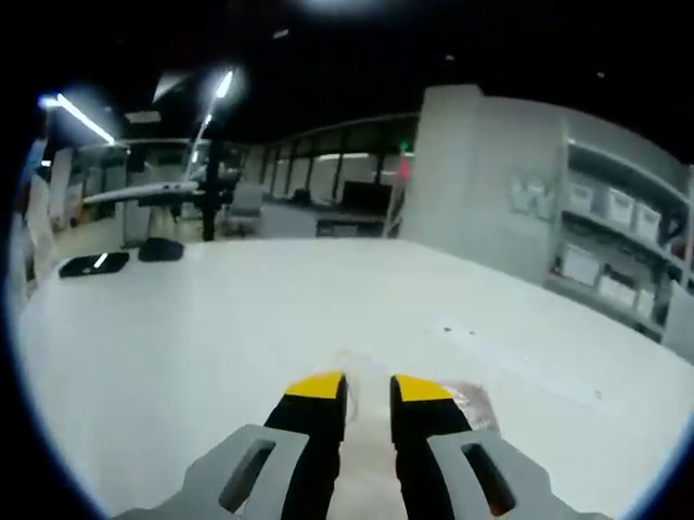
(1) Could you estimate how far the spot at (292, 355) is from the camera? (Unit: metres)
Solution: Roughly 0.180 metres.
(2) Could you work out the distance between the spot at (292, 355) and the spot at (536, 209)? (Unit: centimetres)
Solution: I get 255.8 centimetres.
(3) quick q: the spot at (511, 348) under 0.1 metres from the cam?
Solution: nope
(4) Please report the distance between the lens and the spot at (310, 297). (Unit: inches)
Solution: That's 11.7 inches.
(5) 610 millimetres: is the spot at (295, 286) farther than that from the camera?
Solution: nope
